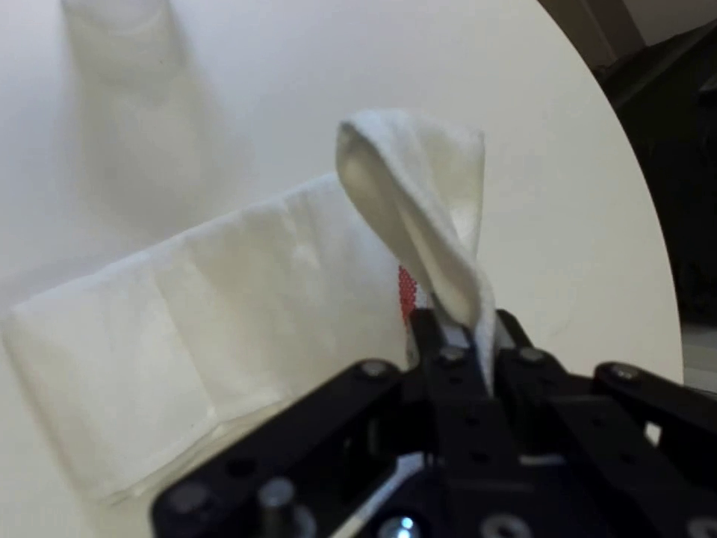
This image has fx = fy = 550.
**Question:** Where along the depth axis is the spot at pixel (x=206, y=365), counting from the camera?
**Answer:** 16 in

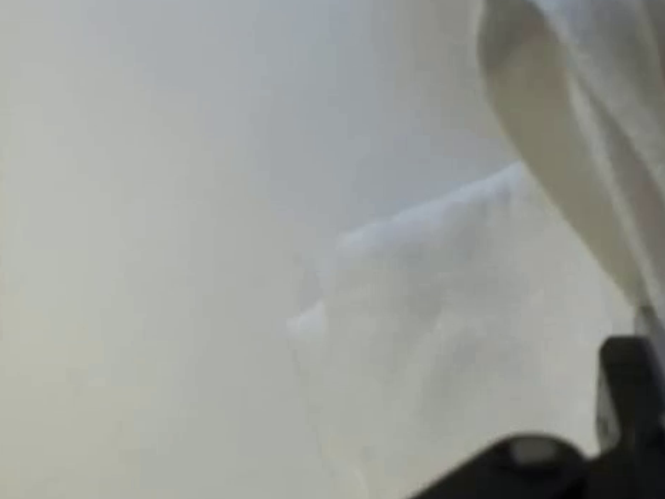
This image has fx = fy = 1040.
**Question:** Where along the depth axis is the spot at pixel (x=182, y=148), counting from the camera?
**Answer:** 16 in

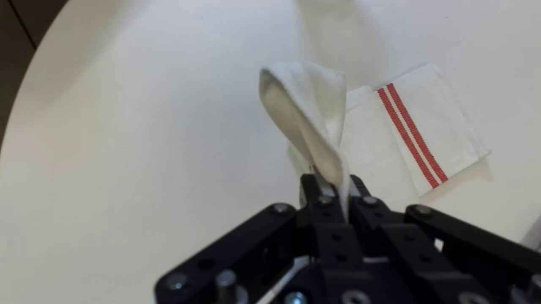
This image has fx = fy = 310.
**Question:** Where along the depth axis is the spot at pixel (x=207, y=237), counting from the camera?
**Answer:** 14 in

